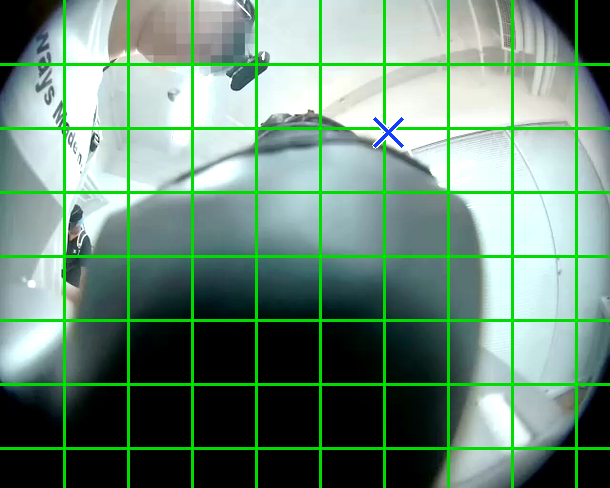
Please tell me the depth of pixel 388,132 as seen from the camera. Around 1.40 metres.
